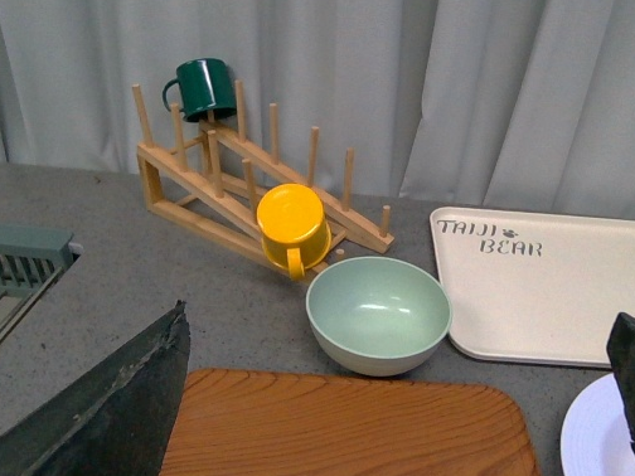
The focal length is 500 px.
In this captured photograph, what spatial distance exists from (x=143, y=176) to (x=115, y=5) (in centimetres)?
22.7

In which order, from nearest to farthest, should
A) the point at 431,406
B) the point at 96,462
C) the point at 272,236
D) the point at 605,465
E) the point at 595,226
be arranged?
the point at 96,462 < the point at 605,465 < the point at 431,406 < the point at 272,236 < the point at 595,226

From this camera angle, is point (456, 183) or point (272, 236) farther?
point (456, 183)

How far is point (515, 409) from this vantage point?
429 mm

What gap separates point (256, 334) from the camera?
512 millimetres

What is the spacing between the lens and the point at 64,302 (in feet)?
1.81

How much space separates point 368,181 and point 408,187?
6.1 cm

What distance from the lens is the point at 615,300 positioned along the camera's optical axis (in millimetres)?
566

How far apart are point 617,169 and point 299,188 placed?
1.550 ft

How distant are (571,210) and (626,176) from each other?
87 millimetres

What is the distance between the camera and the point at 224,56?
0.69 meters

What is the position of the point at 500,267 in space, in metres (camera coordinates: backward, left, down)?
(-0.615, -0.229, 0.037)

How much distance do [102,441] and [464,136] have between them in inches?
26.73

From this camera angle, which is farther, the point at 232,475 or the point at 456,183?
the point at 456,183

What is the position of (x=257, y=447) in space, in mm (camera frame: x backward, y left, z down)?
(-395, 46, 164)

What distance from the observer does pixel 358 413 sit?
1.382ft

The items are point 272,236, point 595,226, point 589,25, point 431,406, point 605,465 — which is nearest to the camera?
point 605,465

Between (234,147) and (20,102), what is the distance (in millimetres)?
329

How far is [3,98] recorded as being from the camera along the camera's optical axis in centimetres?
77.4

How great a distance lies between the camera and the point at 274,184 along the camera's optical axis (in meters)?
0.72

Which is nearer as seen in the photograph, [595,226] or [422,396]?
[422,396]

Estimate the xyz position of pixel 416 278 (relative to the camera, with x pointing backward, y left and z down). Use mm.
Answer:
(-513, -102, 42)

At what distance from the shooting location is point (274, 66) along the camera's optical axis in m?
0.69
